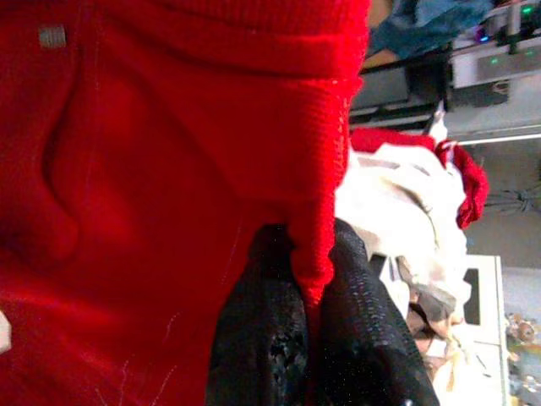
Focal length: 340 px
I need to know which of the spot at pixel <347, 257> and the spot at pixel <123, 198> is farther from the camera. The spot at pixel <123, 198>.
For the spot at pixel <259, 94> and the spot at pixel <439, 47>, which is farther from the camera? The spot at pixel <439, 47>.
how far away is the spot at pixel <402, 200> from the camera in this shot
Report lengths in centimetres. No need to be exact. 44 centimetres.
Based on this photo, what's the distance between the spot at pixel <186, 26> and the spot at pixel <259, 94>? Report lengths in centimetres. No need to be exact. 2 centimetres.
